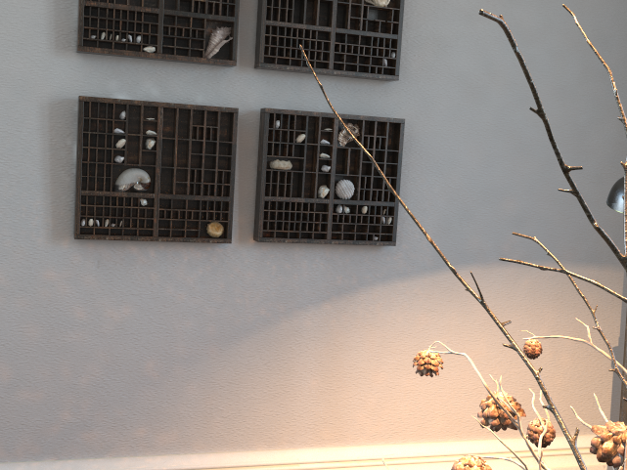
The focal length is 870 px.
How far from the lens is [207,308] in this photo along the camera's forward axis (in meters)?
2.72

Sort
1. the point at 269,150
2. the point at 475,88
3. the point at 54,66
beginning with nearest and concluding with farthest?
the point at 54,66, the point at 269,150, the point at 475,88

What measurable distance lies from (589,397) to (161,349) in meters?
1.58

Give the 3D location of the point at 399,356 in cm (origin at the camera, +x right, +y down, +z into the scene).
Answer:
(29, 41, 293)

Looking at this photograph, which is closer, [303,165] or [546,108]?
[303,165]

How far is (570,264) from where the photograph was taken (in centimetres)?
312

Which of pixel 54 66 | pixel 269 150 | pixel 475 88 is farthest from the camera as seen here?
pixel 475 88

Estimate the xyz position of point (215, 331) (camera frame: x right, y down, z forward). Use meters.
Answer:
(-0.31, 0.31, 2.73)

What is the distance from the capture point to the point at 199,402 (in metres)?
2.73

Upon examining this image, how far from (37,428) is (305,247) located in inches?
38.9

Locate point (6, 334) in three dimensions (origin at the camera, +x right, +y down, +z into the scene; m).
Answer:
(-0.90, 0.29, 2.53)

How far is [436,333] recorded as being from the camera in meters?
2.97

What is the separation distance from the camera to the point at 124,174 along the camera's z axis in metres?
2.56

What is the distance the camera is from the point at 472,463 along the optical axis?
661 millimetres

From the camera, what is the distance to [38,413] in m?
2.57

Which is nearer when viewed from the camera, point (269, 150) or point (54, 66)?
point (54, 66)

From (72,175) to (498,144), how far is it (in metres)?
1.42

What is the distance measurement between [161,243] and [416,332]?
92cm

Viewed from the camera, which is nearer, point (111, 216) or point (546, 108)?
point (111, 216)

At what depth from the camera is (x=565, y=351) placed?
3135 mm

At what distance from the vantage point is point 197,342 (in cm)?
271

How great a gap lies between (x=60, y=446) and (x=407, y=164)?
142cm

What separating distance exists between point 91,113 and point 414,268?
1.16m
